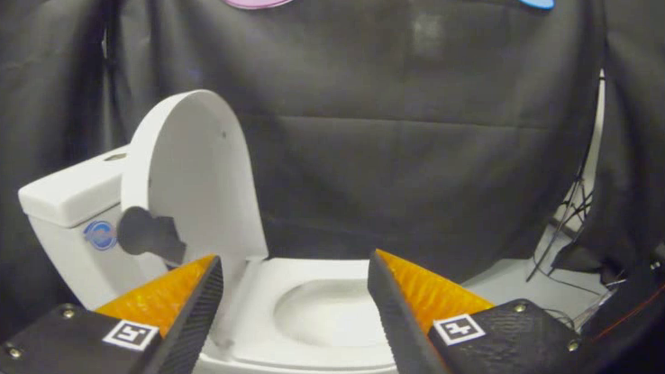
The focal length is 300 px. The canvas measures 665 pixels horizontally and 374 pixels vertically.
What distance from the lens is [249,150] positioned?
81.0cm

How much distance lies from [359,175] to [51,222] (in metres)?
0.72

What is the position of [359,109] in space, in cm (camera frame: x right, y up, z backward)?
(7.5, 23.0, -74.7)

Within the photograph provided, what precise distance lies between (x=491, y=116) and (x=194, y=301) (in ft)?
2.77

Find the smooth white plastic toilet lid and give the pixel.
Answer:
[194, 173]

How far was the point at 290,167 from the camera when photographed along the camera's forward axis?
821 mm

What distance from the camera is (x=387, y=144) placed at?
77.8cm

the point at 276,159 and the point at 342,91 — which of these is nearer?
the point at 342,91

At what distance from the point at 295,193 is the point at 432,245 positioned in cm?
47.9

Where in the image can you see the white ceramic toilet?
(334, 344)

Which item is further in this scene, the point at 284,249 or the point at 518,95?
the point at 284,249

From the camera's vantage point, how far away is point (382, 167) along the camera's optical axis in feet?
2.64

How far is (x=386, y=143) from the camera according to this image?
77.8 centimetres

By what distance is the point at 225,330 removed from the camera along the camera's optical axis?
0.40 m

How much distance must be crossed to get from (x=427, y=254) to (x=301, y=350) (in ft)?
2.11

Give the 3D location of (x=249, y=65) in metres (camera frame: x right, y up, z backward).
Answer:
(-0.222, 0.376, -0.713)

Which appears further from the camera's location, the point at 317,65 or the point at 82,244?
the point at 317,65

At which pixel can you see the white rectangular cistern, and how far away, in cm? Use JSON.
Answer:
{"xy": [73, 195], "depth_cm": 23.0}

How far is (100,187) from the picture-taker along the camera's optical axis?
27.0 centimetres

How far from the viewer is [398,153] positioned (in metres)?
0.79

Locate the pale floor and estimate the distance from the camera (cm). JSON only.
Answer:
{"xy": [505, 287], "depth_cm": 103.8}
